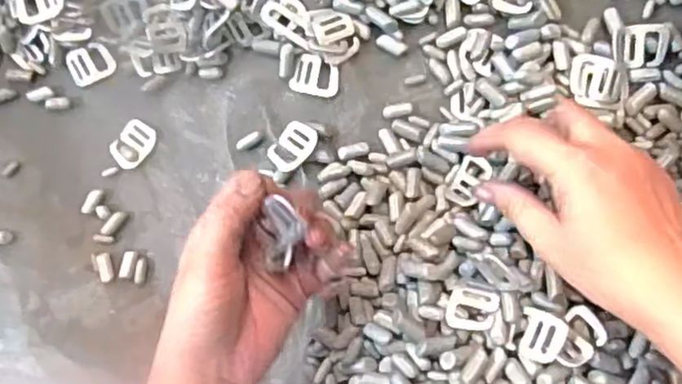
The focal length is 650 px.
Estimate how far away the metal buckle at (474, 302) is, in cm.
36.2
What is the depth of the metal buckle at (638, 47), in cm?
39.9
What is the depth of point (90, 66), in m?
0.464
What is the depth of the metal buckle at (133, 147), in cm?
45.6
